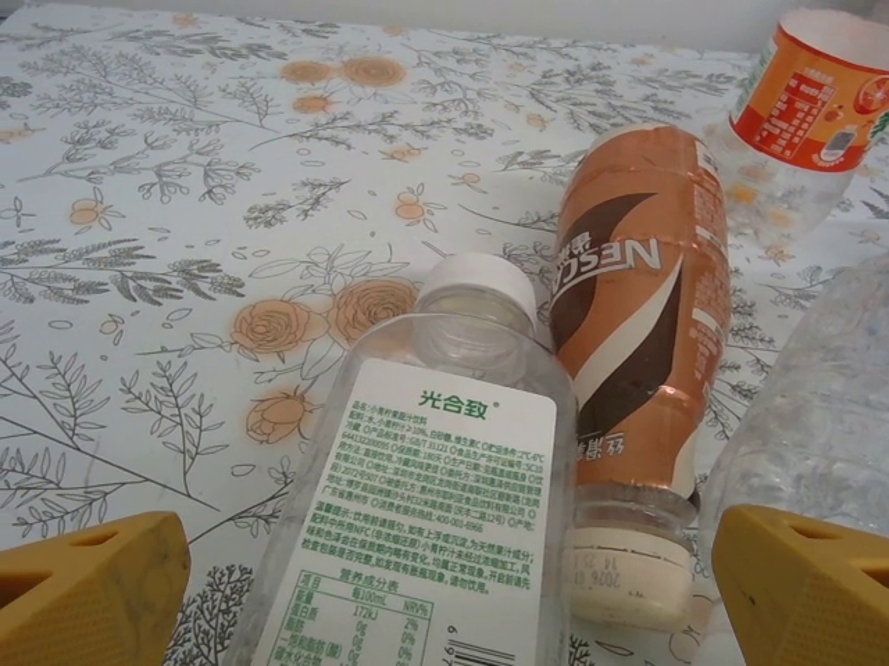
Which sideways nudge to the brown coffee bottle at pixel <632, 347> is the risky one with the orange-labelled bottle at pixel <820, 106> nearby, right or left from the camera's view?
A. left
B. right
B

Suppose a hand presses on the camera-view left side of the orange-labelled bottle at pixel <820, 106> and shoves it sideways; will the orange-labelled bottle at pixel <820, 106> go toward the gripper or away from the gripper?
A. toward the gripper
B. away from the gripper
B

